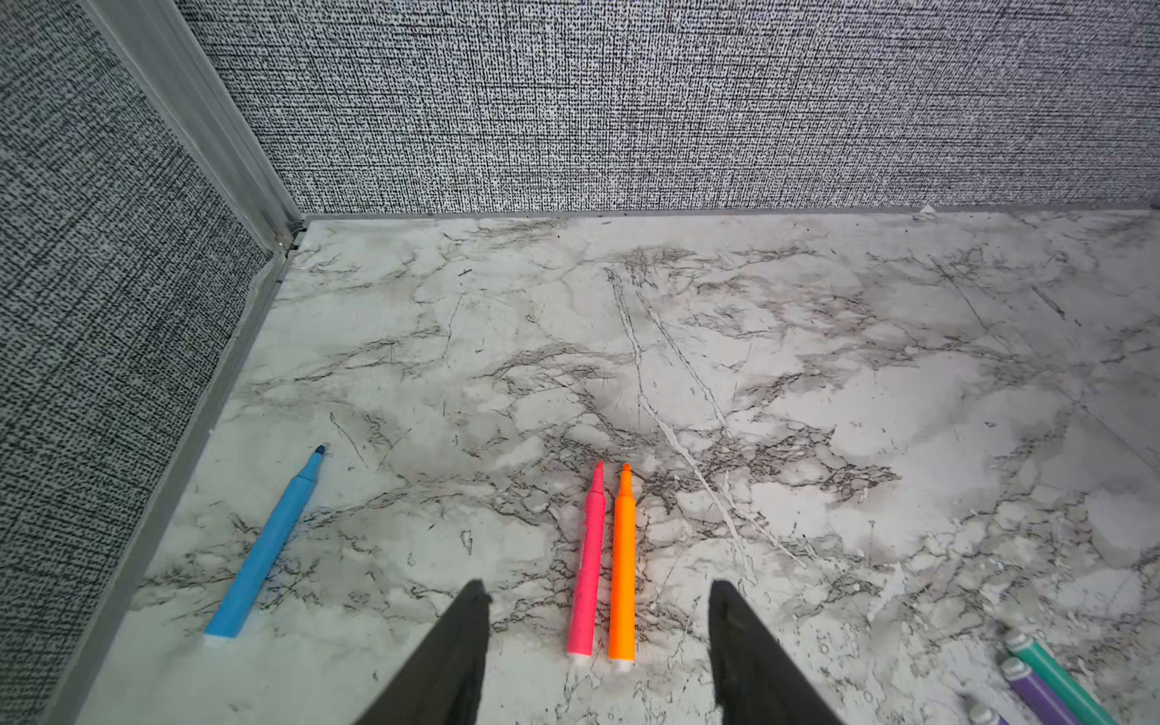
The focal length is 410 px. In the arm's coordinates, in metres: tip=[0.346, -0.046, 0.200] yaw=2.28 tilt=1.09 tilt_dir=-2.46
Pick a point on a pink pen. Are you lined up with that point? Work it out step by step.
Pink pen: pixel (582, 630)
Where the gripper would land if it went straight down: (579, 648)
Gap right in the image ≈ 0.001 m
Gap up in the image ≈ 0.009 m
Image right, in the arm's axes = (cos(yaw), sin(yaw)) = (cos(2.28), sin(2.28)) = (-0.651, 0.759)
Image up, in the arm's axes = (-sin(yaw), cos(yaw)) = (-0.759, -0.651)
Move = gap right × image right + gap up × image up = 0.001 × (-0.651, 0.759) + 0.009 × (-0.759, -0.651) = (-0.007, -0.005) m
New position = tip + move = (0.346, -0.046) + (-0.007, -0.005) = (0.339, -0.051) m
Distance to move = √((-0.007)² + (-0.005)²) = 0.009 m
Lined up (within 0.02 m)? 0.009 < 0.02, so yes
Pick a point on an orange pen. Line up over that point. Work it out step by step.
Orange pen: pixel (622, 630)
Where the gripper would land if it went straight down: (579, 648)
Gap right in the image ≈ 0.026 m
Gap up in the image ≈ 0.008 m
Image right, in the arm's axes = (cos(yaw), sin(yaw)) = (cos(2.28), sin(2.28)) = (-0.651, 0.759)
Image up, in the arm's axes = (-sin(yaw), cos(yaw)) = (-0.759, -0.651)
Move = gap right × image right + gap up × image up = 0.026 × (-0.651, 0.759) + 0.008 × (-0.759, -0.651) = (-0.023, 0.015) m
New position = tip + move = (0.346, -0.046) + (-0.023, 0.015) = (0.323, -0.031) m
Distance to move = √((-0.023)² + 0.015²) = 0.027 m
Lined up to begin with (within 0.02 m)? 0.027 ≥ 0.02, so no
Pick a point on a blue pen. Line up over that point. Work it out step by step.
Blue pen: pixel (231, 615)
Where the gripper would land if it went straight down: (579, 648)
Gap right in the image ≈ -0.213 m
Gap up in the image ≈ 0.016 m
Image right, in the arm's axes = (cos(yaw), sin(yaw)) = (cos(2.28), sin(2.28)) = (-0.651, 0.759)
Image up, in the arm's axes = (-sin(yaw), cos(yaw)) = (-0.759, -0.651)
Move = gap right × image right + gap up × image up = -0.213 × (-0.651, 0.759) + 0.016 × (-0.759, -0.651) = (0.127, -0.172) m
New position = tip + move = (0.346, -0.046) + (0.127, -0.172) = (0.473, -0.218) m
Distance to move = √(0.127² + (-0.172)²) = 0.214 m
Lined up to begin with (within 0.02 m)? 0.214 ≥ 0.02, so no
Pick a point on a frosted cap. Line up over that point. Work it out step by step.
Frosted cap: pixel (1012, 666)
Where the gripper would land if it went straight down: (579, 648)
Gap right in the image ≈ 0.272 m
Gap up in the image ≈ -0.010 m
Image right, in the arm's axes = (cos(yaw), sin(yaw)) = (cos(2.28), sin(2.28)) = (-0.651, 0.759)
Image up, in the arm's axes = (-sin(yaw), cos(yaw)) = (-0.759, -0.651)
Move = gap right × image right + gap up × image up = 0.272 × (-0.651, 0.759) + (-0.010) × (-0.759, -0.651) = (-0.169, 0.213) m
New position = tip + move = (0.346, -0.046) + (-0.169, 0.213) = (0.177, 0.167) m
Distance to move = √((-0.169)² + 0.213²) = 0.272 m
Lined up to begin with (within 0.02 m)? 0.272 ≥ 0.02, so no
